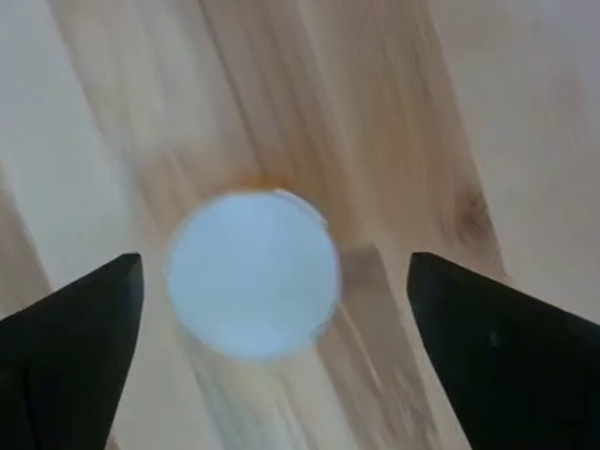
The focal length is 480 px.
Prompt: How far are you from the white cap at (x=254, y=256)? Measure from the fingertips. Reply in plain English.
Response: Distance from the claw tips to the white cap at (x=254, y=256) is estimated at 0.6 inches.

